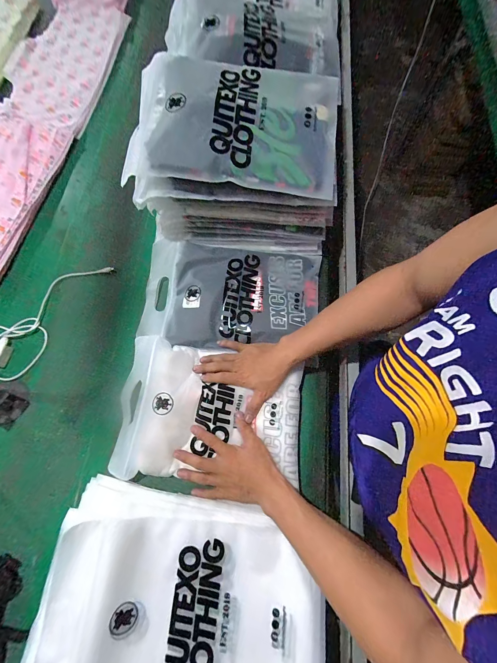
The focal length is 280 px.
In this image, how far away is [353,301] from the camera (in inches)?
16.11

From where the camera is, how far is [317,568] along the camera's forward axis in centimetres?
34.3

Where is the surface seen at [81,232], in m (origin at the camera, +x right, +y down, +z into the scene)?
(-0.397, -0.235, 0.660)

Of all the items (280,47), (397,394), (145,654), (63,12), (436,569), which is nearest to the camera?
(436,569)

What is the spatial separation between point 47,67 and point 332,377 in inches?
45.35

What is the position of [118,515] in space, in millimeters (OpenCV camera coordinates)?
(-195, 276, 417)

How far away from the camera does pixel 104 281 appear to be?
0.614m

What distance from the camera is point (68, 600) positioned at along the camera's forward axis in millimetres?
387

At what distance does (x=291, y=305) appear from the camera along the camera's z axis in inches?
21.79

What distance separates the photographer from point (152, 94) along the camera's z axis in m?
0.462

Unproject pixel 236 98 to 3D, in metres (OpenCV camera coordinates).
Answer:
(-0.019, -0.372, 0.443)

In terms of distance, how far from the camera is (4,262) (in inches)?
23.82

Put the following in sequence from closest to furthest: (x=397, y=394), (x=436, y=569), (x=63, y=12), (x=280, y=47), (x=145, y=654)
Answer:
(x=436, y=569) → (x=397, y=394) → (x=145, y=654) → (x=280, y=47) → (x=63, y=12)

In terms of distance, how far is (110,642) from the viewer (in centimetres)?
37.9

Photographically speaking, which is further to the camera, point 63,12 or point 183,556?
point 63,12

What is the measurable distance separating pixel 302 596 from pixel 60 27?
155.4 cm

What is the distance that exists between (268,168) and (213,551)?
60.2 centimetres

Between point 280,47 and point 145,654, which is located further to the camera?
point 280,47

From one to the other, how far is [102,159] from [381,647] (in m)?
1.012

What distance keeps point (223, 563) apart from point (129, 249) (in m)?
0.622

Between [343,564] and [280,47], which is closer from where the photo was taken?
[343,564]

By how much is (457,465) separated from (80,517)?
1.585 feet

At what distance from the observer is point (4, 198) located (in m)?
0.634
